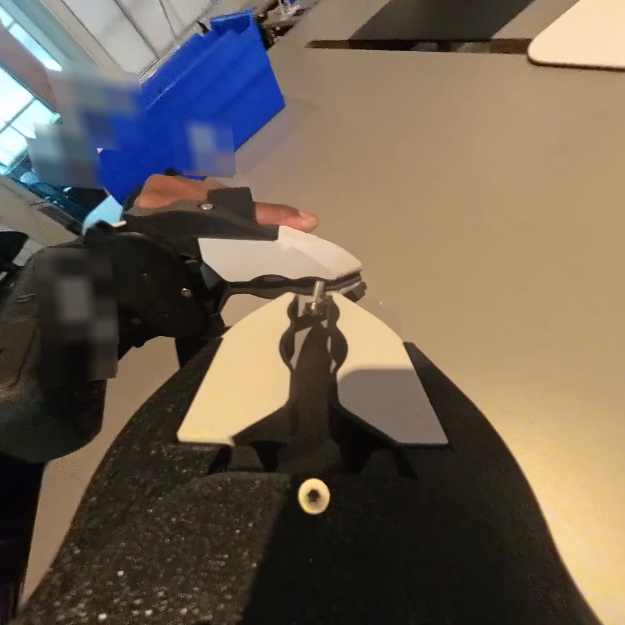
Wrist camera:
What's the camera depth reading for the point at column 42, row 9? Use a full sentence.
The distance from the camera to the point at column 42, row 9 is 149.7 inches.
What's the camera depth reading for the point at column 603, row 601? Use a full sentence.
The distance from the camera to the point at column 603, row 601 is 3.5 inches.
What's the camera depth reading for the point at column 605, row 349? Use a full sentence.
The distance from the camera to the point at column 605, row 349 is 4.7 inches.
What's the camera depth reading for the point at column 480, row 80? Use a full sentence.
The distance from the camera to the point at column 480, row 80 is 9.2 inches.
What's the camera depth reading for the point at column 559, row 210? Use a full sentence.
The distance from the camera to the point at column 559, row 210 is 6.1 inches.
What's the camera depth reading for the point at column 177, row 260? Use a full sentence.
The distance from the camera to the point at column 177, row 260 is 5.4 inches.
